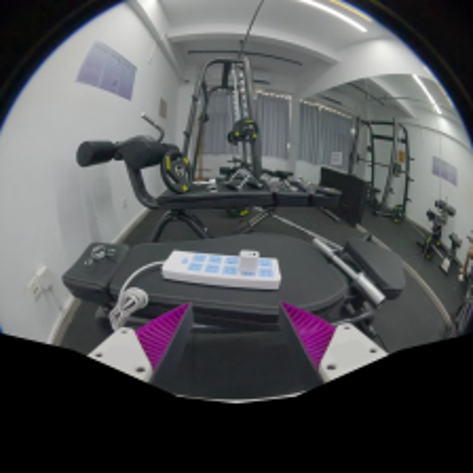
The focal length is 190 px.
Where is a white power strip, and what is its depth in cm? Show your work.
Position in the image: (184, 267)
Opposite edges: (163, 270), (277, 270)
Apparent span = 277 - 163 = 114 px
Physical span ~ 29.0 cm
Depth = focal length * physical span / apparent span = 190 * 29.0 / 114 = 48.3 cm
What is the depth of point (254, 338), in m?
0.81
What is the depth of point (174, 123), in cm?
310.1
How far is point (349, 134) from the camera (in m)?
4.13
